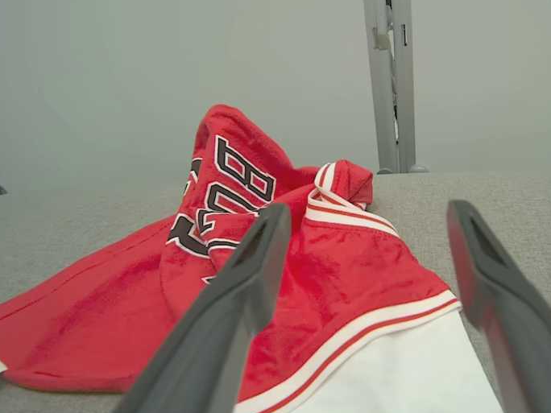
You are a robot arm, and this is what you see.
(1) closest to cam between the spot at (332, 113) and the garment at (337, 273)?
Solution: garment at (337, 273)
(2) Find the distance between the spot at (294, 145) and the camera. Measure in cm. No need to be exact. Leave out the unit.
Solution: 80
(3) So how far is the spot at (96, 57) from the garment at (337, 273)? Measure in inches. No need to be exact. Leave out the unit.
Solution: 31
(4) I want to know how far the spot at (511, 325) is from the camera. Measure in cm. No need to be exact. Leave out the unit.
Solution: 7
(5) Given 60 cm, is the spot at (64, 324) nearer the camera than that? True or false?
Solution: True.
